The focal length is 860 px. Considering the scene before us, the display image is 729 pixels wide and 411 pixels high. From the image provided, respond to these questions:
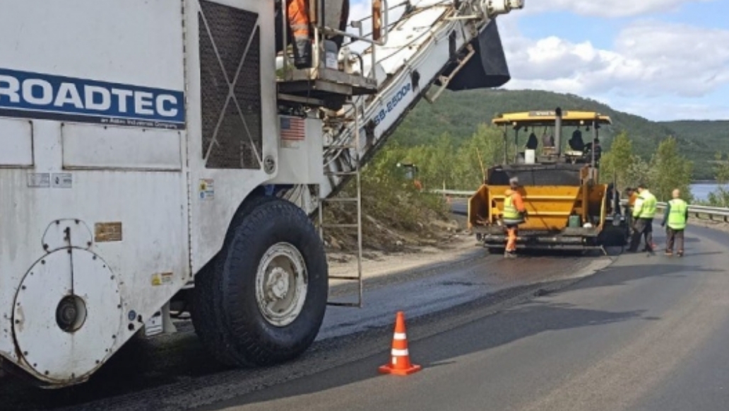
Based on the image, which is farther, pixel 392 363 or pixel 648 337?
pixel 648 337

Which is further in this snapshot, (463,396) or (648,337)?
(648,337)

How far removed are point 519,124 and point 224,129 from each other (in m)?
12.8

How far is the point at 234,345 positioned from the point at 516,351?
8.11 feet

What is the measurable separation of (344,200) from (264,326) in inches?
66.4

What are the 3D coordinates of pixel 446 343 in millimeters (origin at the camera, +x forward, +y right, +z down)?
(7743, 742, 1239)

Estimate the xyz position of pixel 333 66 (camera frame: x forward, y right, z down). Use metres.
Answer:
(7.03, -0.25, -1.13)

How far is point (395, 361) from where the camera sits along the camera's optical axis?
651cm

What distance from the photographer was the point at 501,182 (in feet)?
57.5

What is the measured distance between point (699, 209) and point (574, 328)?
26747 mm

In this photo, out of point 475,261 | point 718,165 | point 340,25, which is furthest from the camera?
point 718,165

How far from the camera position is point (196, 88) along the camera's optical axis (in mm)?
6041

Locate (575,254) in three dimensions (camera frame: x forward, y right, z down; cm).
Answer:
(1702, 418, 97)

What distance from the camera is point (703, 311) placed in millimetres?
9592

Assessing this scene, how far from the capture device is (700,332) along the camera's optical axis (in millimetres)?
8269

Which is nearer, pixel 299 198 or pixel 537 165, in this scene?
pixel 299 198

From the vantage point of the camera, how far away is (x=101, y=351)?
5.30 m

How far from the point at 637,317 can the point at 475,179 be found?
52.0 m

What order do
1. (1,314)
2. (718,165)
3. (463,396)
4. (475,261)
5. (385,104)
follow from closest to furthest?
(1,314)
(463,396)
(385,104)
(475,261)
(718,165)

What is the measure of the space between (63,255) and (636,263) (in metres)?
12.3

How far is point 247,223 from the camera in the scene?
21.2 feet

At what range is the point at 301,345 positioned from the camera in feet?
22.5

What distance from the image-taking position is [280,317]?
6.80 meters
